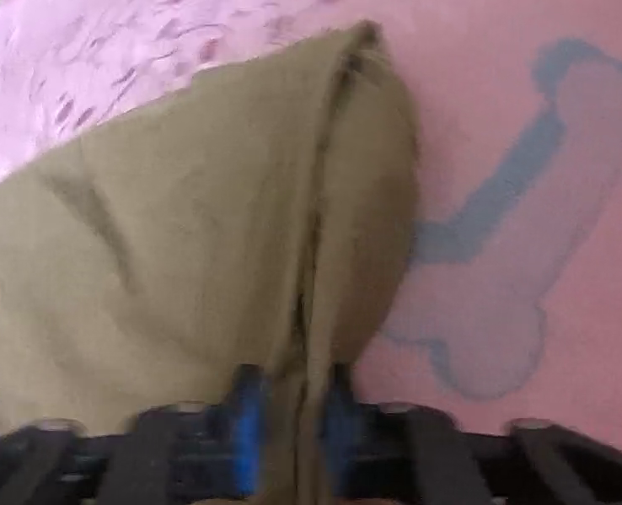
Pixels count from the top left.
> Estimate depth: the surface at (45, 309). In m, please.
0.211 metres.
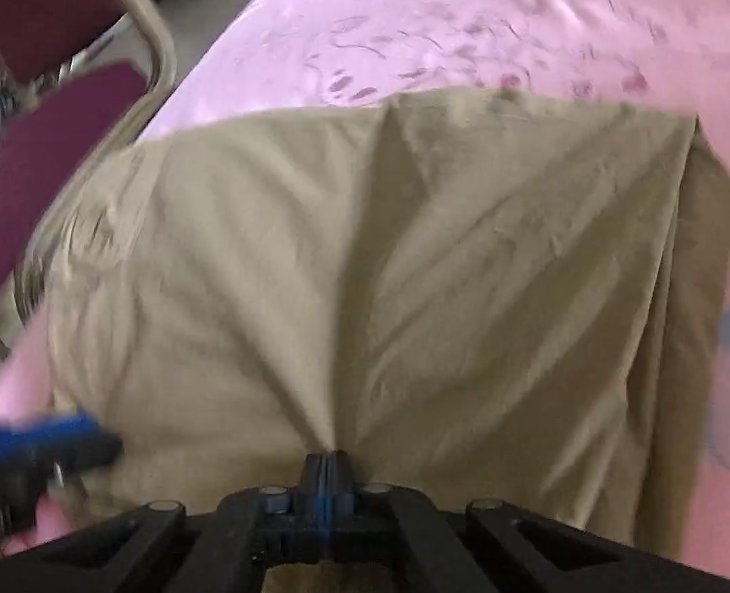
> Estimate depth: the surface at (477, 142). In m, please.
0.177 metres.
